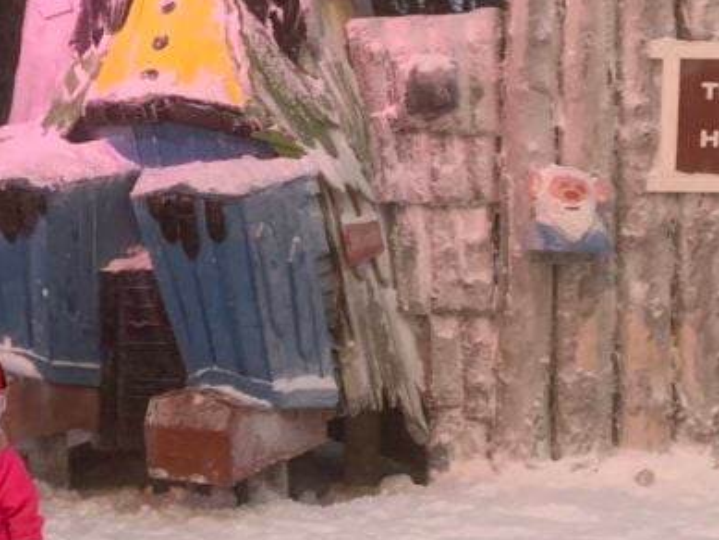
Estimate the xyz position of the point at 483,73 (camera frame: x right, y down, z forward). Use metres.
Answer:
(0.44, -0.71, 5.26)

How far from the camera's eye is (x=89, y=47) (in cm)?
510

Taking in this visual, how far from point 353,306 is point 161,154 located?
2.79 ft

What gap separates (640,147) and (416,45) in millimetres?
853

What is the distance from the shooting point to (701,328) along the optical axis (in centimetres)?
525

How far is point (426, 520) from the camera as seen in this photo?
4.81m

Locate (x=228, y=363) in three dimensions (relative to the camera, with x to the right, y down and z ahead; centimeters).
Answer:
(-43, 31, 479)

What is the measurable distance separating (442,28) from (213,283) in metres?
1.33

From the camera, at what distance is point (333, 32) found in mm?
5244

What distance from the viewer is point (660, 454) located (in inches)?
208

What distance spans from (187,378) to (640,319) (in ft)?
5.23

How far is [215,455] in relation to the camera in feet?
15.3

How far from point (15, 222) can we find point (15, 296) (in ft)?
0.92

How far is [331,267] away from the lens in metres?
5.00

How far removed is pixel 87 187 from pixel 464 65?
1442 millimetres

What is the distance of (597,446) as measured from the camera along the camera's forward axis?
529 centimetres

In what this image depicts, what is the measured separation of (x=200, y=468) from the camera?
4681 millimetres

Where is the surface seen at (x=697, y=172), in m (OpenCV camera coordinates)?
(1.14, -0.34, 5.16)
